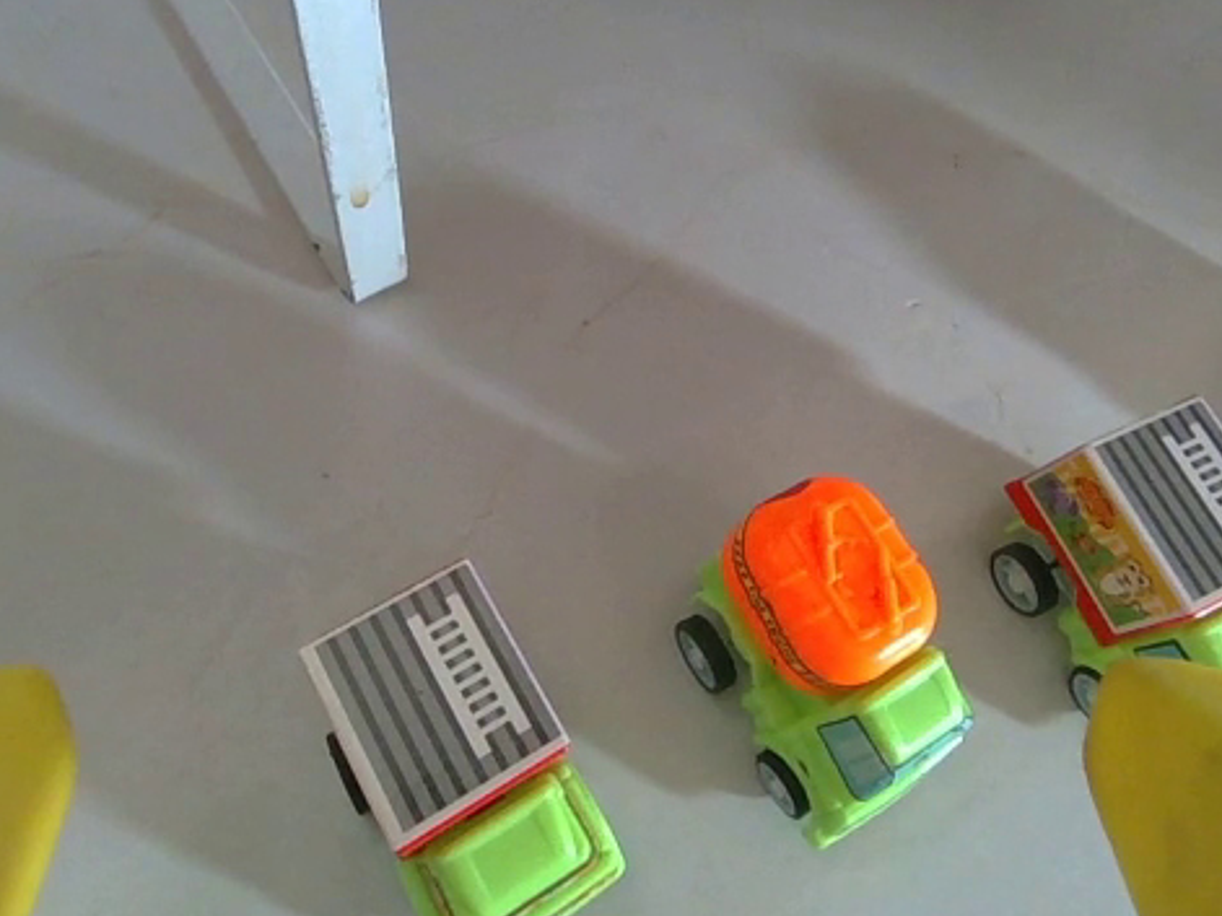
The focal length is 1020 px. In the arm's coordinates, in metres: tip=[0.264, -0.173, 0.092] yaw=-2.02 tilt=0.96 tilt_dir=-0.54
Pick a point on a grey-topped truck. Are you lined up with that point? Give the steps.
Grey-topped truck: pixel (460, 756)
Spot straight below the gripper: (533, 769)
Offset right in the picture ≈ -0.009 m
Offset up in the picture ≈ 0.001 m
Picture right, in the arm's axes = (cos(yaw), sin(yaw)) = (cos(-2.02), sin(-2.02)) = (-0.434, -0.901)
Picture up, in the arm's axes = (-sin(yaw), cos(yaw)) = (0.901, -0.434)
Move = offset right × picture right + offset up × picture up = -0.009 × (-0.434, -0.901) + 0.001 × (0.901, -0.434) = (0.005, 0.008) m
New position = tip + move = (0.264, -0.173) + (0.005, 0.008) = (0.269, -0.165) m
Distance to move = √(0.005² + 0.008²) = 0.009 m
Lined up (within 0.02 m)? 0.009 < 0.02, so yes
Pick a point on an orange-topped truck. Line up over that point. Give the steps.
Orange-topped truck: pixel (831, 652)
Spot straight below the gripper: (533, 769)
Offset right in the picture ≈ 0.041 m
Offset up in the picture ≈ 0.016 m
Picture right, in the arm's axes = (cos(yaw), sin(yaw)) = (cos(-2.02), sin(-2.02)) = (-0.434, -0.901)
Picture up, in the arm's axes = (-sin(yaw), cos(yaw)) = (0.901, -0.434)
Move = offset right × picture right + offset up × picture up = 0.041 × (-0.434, -0.901) + 0.016 × (0.901, -0.434) = (-0.003, -0.044) m
New position = tip + move = (0.264, -0.173) + (-0.003, -0.044) = (0.261, -0.217) m
Distance to move = √((-0.003)² + (-0.044)²) = 0.044 m
Already lined up (within 0.02 m)? 0.044 ≥ 0.02, so no
